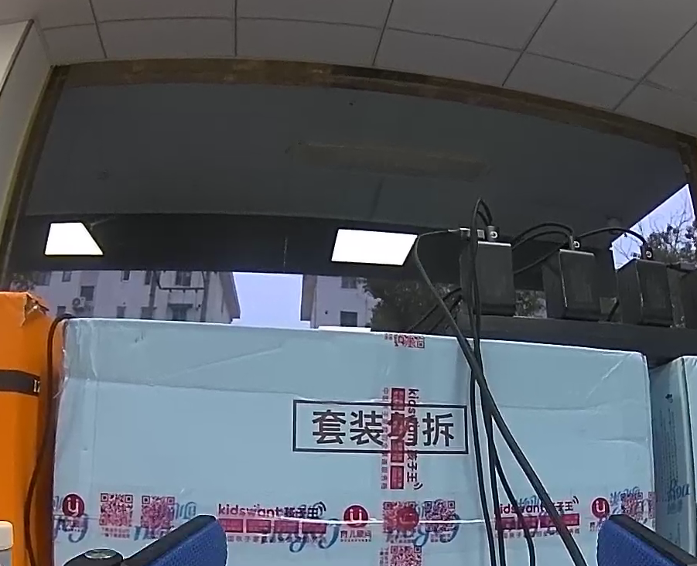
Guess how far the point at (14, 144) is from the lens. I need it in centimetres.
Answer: 221.9 centimetres
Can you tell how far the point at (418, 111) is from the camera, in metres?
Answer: 2.897 metres
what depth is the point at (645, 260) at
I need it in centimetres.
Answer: 54.4 centimetres
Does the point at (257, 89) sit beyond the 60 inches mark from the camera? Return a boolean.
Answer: true
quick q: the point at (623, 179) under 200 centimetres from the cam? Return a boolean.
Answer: false
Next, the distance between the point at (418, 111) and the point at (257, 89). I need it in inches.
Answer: 32.2 inches
